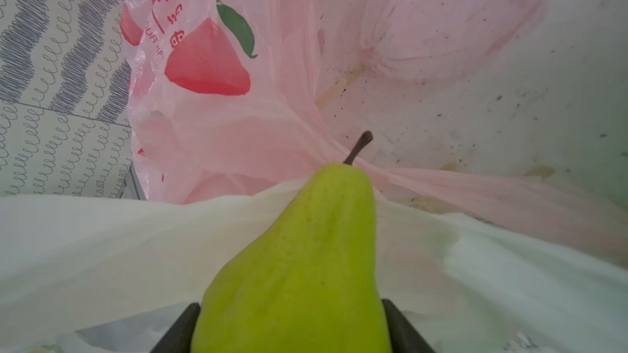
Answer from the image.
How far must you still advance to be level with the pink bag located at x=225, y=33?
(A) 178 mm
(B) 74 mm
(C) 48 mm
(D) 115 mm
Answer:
(D) 115 mm
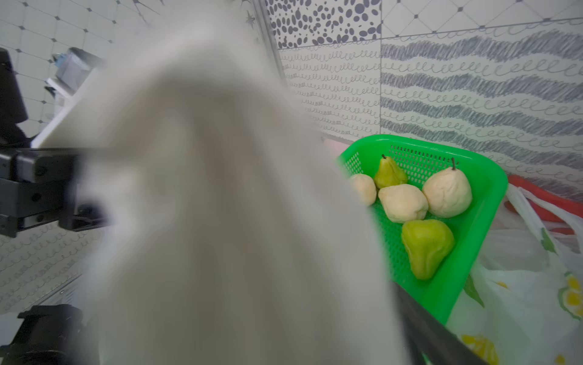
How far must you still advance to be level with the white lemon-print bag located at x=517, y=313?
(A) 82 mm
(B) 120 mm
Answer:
(A) 82 mm
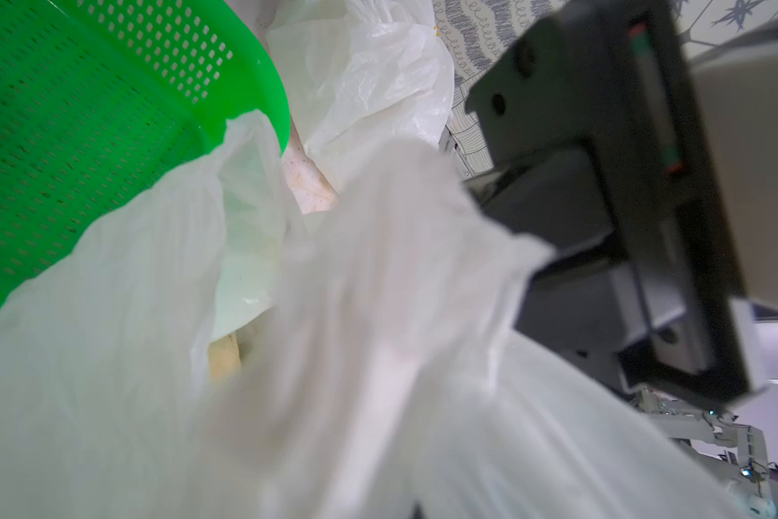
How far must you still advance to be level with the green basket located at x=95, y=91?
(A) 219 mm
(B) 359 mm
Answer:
(A) 219 mm
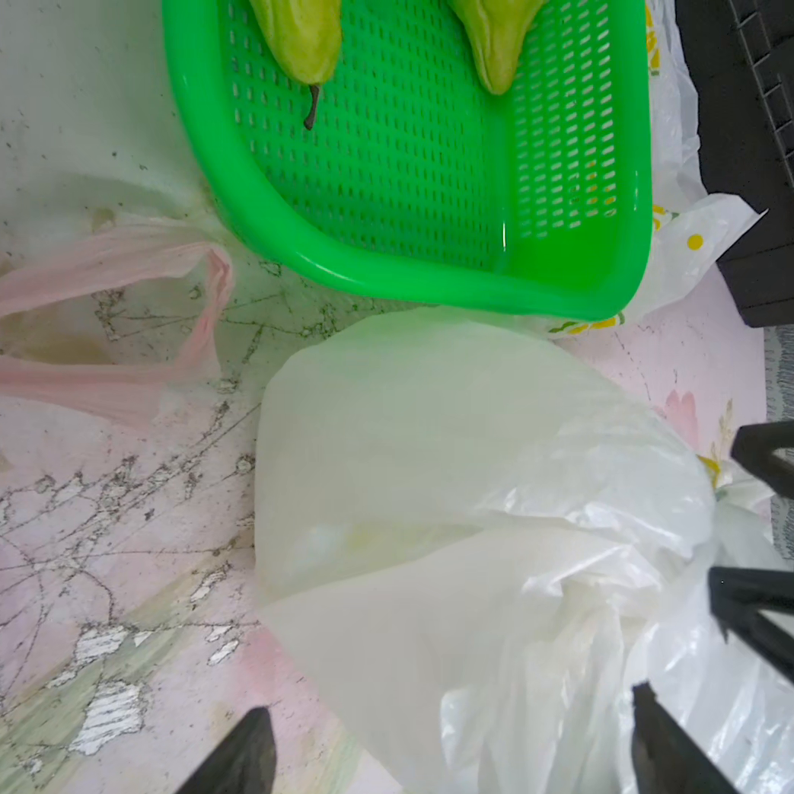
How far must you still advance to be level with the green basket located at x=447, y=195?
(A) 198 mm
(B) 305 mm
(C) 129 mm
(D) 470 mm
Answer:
(B) 305 mm
